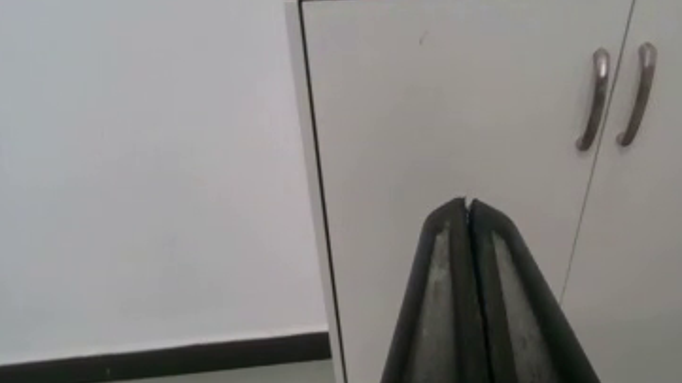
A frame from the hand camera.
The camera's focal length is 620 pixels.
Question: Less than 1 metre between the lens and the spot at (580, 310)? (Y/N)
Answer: Y

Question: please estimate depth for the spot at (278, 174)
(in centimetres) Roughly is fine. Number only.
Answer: 85

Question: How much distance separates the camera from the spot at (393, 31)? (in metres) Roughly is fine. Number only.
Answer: 0.43

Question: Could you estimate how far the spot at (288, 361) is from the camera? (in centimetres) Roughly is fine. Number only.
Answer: 107

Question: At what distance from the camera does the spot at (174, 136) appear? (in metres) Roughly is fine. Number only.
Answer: 0.81

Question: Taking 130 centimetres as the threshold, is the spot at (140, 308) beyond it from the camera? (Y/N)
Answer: N

